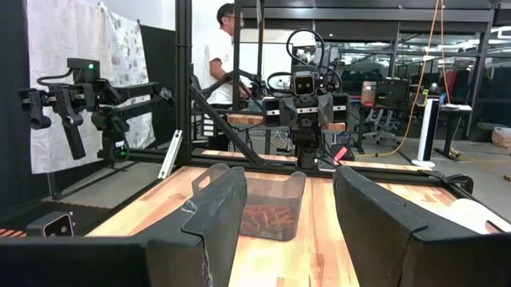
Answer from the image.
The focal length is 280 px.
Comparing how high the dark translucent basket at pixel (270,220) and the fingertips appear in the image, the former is lower.
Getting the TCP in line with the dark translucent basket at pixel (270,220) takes 8 mm left and 232 mm down.
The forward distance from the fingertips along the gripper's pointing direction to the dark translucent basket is 273 mm.
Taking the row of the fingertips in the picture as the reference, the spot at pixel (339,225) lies below it.
